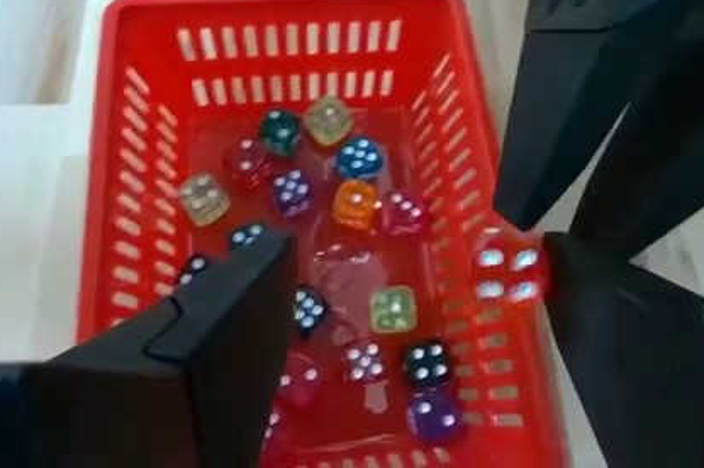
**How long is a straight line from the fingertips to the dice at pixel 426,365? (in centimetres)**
8.0

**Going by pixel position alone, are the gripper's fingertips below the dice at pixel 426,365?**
no

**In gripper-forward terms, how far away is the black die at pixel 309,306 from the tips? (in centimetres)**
5.9

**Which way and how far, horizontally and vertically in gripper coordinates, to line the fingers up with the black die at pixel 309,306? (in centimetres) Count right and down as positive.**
[-3.1, 5.0]

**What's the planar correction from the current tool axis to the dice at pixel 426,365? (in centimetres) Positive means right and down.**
[0.7, 6.4]

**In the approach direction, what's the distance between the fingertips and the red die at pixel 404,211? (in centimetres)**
8.5

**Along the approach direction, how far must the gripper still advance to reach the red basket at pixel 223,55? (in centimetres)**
9.5

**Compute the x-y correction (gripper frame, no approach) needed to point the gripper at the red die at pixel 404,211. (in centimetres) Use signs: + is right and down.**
[0.1, 2.7]

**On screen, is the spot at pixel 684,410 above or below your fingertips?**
below

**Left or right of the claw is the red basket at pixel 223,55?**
left

